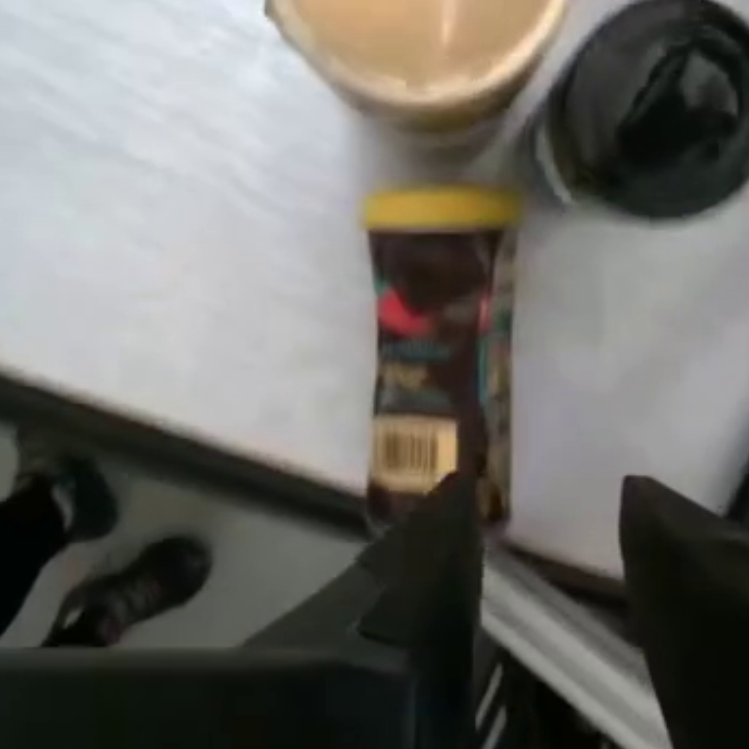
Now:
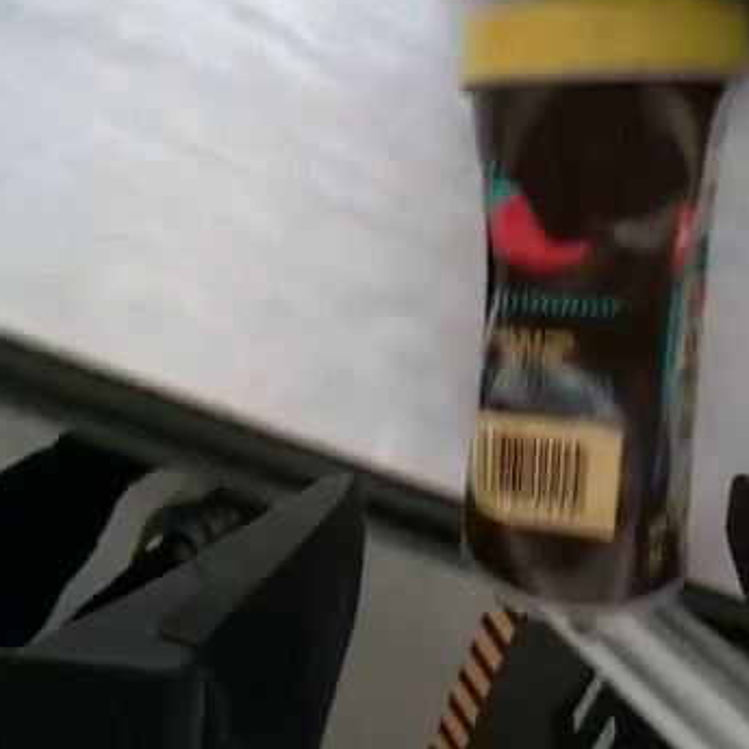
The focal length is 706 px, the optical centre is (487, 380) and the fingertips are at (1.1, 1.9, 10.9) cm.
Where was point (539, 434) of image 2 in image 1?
[408, 428]
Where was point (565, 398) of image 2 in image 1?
[423, 406]
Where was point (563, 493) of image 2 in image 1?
[424, 465]
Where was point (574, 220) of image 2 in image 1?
[422, 304]
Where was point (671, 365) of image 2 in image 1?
[485, 386]
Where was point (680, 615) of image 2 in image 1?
[533, 578]
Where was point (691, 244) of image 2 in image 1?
[491, 317]
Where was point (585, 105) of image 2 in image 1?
[425, 243]
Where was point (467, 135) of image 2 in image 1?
[365, 253]
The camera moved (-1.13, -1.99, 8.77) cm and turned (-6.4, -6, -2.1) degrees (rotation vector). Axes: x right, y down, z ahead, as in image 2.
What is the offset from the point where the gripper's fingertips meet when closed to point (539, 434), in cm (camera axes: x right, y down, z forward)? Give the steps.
Match in image 1: (408, 428)
Lens distortion: small
Without the rotation = (408, 428) rotated by (6.4, 6, 2.1) degrees = (482, 347)
Shift in y = 347 - 434 = -87 px
Pixels from centre = 347 - 380 = -33 px
Depth = (focal length * move down - pixels from centre * move ahead) / shift = (706 * (-1.99) - (-33) * 8.77) / (-87) = (-1404.94 - (-289.41)) / (-87) = -1115.53 / (-87) = 12.8 cm
Right of the camera = (x - centre x) * depth / focal length = (539 - 487) * 12.8 / 706 = 0.9 cm
Down from the camera = (y - centre y) * depth / focal length = (434 - 380) * 12.8 / 706 = 1.0 cm
Offset = (right, down, depth) - fingertips = (0.9, 1.0, 12.8) - (1.1, 1.9, 10.9) = (-0.2, -0.9, 1.9) cm
Would the fingertips close on that exact spot? no
